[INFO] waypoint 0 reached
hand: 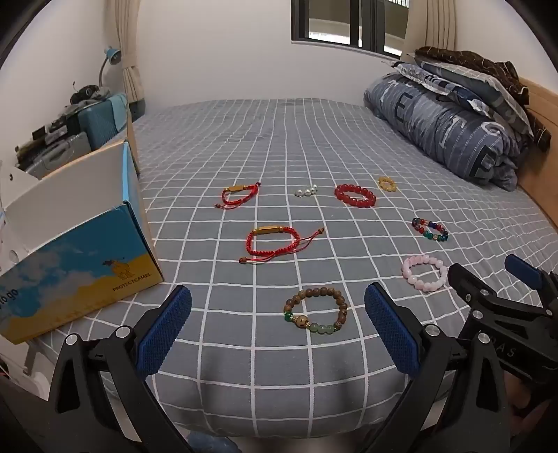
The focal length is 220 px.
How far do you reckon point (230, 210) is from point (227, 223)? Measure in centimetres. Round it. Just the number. 3
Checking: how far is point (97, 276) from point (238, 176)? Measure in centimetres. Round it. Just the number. 33
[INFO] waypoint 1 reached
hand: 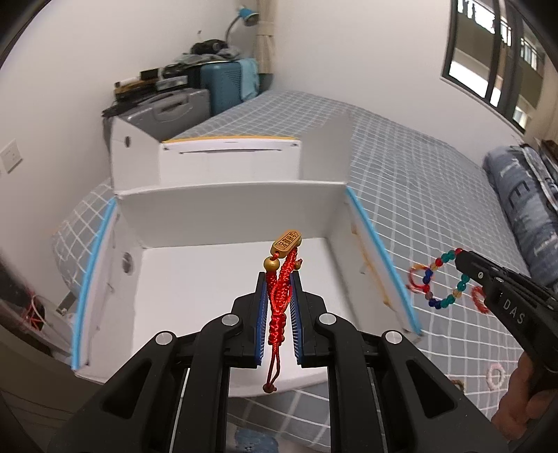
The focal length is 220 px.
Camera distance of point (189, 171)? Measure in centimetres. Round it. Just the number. 45
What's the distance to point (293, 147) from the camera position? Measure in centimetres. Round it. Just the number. 50
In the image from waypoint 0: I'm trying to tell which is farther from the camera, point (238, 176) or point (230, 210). point (238, 176)
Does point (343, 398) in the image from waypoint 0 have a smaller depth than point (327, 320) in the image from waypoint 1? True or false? false
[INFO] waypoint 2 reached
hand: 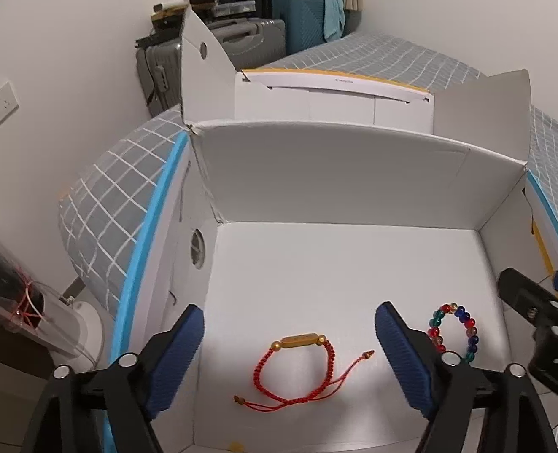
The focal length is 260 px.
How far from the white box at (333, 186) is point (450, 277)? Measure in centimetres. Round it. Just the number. 16
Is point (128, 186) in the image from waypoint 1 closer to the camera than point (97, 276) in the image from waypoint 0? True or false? false
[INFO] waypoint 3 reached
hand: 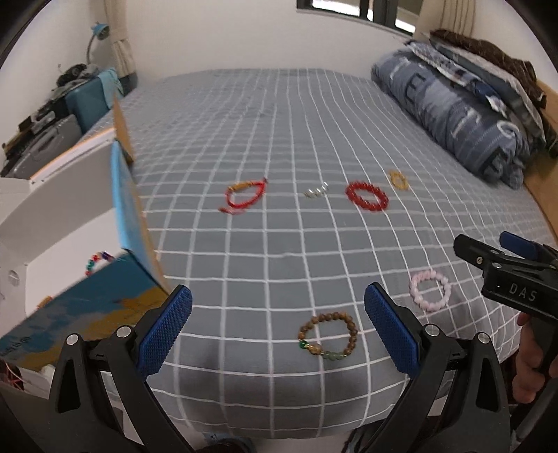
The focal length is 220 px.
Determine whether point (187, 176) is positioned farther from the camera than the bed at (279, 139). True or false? false
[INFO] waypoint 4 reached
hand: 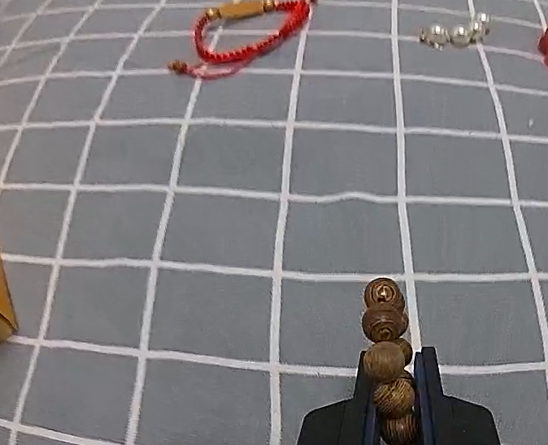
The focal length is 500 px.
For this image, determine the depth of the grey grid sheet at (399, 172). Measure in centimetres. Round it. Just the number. 21
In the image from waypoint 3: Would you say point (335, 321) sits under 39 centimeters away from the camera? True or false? true
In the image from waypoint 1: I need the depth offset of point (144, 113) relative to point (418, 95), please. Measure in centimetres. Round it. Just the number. -25
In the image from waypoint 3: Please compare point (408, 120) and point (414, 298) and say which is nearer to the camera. point (414, 298)
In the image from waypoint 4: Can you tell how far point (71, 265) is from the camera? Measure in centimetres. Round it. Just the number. 20
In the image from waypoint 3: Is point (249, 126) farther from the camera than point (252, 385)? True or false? true
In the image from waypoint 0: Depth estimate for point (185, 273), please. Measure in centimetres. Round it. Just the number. 24
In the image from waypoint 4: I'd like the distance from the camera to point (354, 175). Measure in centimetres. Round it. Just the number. 21
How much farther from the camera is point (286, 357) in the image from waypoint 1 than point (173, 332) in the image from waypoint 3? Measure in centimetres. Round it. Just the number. 16
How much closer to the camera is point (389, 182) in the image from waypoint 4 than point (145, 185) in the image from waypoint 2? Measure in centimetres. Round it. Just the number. 11
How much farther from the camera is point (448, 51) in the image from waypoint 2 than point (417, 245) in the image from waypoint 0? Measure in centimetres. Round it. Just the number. 48
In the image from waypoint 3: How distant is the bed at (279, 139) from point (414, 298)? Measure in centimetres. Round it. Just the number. 44
